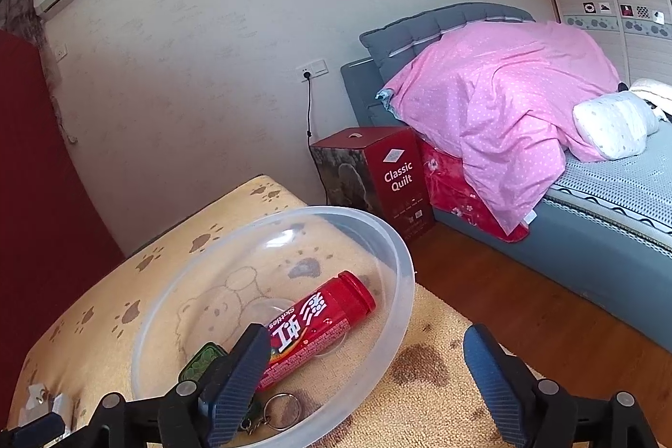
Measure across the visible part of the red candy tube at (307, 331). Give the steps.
True size ≈ 3.2 cm
Edges: (290, 307), (322, 352)
Size in pixels = √((322 − 290)² + (352 − 307)²) = 55 px
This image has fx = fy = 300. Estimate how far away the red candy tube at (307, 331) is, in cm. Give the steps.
Depth = focal length × true size / size in pixels = 300 × 3.2 / 55 = 17.5 cm
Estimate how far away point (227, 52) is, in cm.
115.1
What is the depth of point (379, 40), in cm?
126.8
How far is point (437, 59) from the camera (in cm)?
119.7
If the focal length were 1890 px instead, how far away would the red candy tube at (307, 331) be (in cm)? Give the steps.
Depth = focal length × true size / size in pixels = 1890 × 3.2 / 55 = 110.0 cm
